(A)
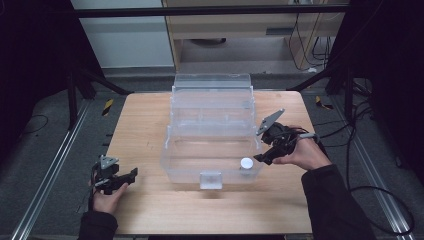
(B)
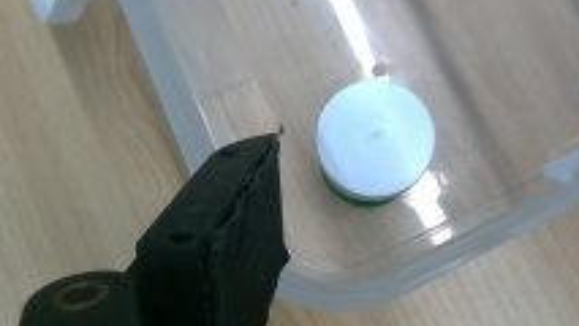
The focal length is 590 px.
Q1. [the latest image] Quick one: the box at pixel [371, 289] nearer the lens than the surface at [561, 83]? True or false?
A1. True

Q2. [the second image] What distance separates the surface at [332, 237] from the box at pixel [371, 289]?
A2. Just about 95mm.

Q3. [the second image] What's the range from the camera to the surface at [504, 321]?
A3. It's 236mm away.

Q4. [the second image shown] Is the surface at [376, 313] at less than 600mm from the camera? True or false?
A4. True

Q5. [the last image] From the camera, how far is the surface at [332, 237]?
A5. Approximately 247mm.

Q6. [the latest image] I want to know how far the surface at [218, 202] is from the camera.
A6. Roughly 81mm from the viewpoint.

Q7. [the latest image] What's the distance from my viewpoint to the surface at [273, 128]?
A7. 255mm, roughly.

